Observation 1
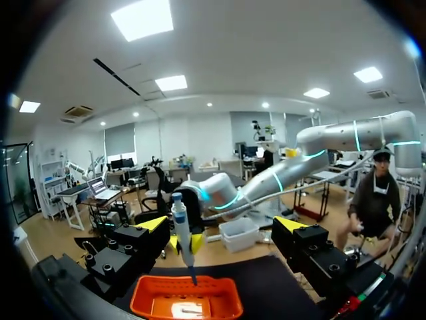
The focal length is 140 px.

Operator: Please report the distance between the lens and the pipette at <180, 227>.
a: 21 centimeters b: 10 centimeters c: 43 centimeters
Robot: a
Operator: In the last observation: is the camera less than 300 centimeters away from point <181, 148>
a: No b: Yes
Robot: a
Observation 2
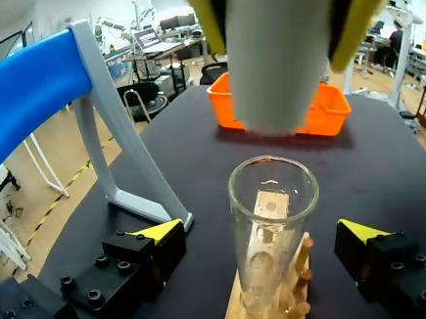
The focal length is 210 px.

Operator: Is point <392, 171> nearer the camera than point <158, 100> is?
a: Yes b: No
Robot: a
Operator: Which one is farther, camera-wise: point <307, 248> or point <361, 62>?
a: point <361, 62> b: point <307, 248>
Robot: a
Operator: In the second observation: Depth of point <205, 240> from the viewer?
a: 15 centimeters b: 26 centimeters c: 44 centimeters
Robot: b
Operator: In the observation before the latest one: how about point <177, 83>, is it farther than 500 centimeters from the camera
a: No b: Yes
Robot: a
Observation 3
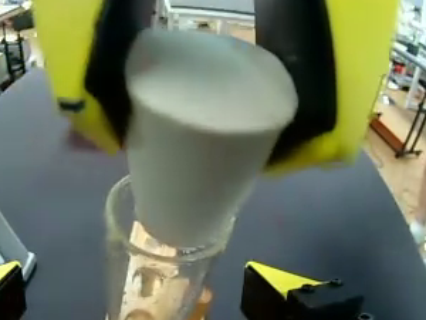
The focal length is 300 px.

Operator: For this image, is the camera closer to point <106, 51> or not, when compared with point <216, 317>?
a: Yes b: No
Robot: a
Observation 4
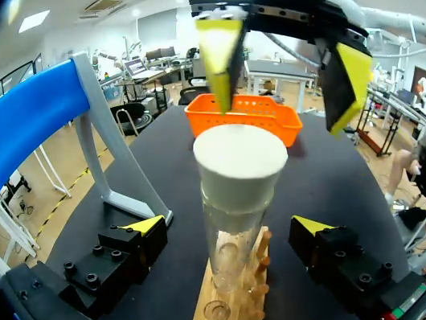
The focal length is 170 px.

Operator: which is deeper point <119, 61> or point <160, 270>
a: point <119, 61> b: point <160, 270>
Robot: a
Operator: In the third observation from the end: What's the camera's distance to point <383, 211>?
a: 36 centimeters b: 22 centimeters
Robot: b
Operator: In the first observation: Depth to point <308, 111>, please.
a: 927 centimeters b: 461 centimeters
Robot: b
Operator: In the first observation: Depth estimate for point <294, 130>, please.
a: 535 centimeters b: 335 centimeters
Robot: a
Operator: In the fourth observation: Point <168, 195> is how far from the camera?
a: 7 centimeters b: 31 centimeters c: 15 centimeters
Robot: b
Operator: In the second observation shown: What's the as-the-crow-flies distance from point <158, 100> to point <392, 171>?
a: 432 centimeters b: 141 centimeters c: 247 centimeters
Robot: b
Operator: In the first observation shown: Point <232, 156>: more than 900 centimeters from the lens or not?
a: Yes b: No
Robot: b
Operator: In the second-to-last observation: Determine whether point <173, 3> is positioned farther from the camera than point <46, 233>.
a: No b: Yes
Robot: b
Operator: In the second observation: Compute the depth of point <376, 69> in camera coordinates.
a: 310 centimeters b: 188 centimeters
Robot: a
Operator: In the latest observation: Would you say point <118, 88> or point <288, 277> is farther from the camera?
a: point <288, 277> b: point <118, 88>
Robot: b
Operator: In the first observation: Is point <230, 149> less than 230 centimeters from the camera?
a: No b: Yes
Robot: a
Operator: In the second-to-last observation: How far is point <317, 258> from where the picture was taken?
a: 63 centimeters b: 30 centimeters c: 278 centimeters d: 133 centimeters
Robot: b
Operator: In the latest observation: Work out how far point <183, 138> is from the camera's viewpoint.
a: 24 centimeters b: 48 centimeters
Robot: b
